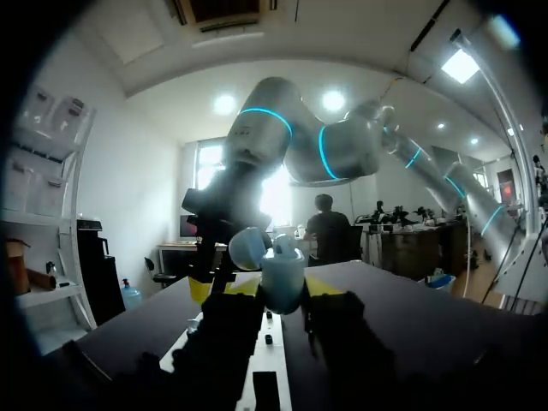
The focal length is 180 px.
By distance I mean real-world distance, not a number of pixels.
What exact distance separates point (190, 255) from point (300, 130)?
2.436 metres

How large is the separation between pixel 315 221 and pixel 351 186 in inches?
58.84

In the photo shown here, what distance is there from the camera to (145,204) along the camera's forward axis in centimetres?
184.1

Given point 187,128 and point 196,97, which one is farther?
point 187,128

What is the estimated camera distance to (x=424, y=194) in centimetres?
236.6

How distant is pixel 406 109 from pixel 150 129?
3.844 metres

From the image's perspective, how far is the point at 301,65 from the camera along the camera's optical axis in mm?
1442

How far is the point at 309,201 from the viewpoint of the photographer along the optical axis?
2.836 m

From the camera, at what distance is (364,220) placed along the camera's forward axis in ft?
6.897

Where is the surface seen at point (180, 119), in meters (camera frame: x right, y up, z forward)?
(-1.458, 1.288, 2.047)

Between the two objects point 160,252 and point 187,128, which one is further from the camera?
point 187,128

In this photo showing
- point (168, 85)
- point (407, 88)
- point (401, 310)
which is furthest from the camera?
point (407, 88)

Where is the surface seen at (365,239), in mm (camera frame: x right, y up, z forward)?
(1151, -415, 2288)

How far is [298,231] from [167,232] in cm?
193.6

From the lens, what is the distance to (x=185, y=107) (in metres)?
1.832

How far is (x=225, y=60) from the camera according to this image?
1.249 m

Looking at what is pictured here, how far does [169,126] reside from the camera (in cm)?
212.3

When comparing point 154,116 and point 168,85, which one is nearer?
point 168,85

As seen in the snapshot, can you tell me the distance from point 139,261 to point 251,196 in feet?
7.355

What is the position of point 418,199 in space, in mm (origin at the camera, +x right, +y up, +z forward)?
(2324, 176, 2432)

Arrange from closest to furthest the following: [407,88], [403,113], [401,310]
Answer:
[401,310]
[407,88]
[403,113]

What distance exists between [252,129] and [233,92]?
6.845ft

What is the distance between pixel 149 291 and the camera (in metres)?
1.652
